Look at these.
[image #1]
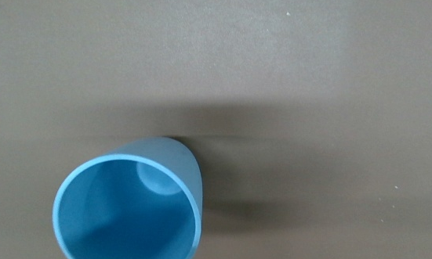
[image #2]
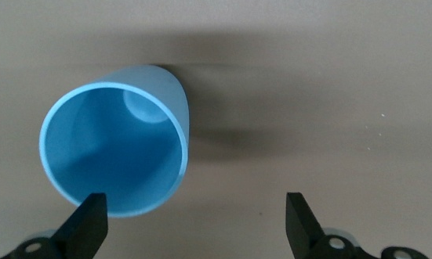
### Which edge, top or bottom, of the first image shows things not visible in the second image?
Top

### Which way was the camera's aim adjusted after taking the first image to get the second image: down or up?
Down

